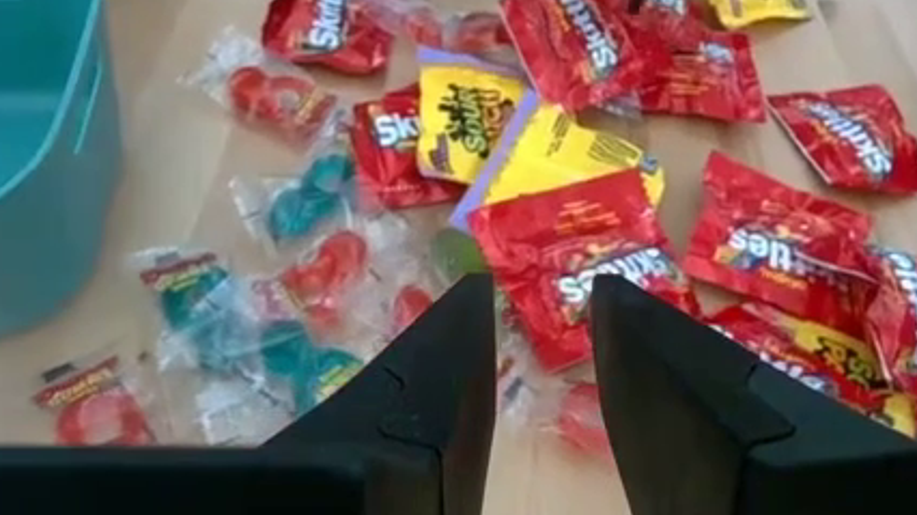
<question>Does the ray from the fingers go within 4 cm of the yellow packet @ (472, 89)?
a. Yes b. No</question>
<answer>a.</answer>
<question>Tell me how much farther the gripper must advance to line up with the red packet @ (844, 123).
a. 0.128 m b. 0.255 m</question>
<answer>b.</answer>
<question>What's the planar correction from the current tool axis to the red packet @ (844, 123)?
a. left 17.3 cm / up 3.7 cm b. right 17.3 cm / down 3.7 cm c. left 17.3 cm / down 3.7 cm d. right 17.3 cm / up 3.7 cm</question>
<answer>b.</answer>
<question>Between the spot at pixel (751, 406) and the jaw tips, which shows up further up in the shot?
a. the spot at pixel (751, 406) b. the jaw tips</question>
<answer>b.</answer>
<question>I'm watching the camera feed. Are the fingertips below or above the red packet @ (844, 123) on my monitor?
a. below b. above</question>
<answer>a.</answer>
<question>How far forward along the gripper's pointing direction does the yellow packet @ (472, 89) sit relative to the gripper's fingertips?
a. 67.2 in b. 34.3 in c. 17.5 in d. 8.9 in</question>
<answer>d.</answer>
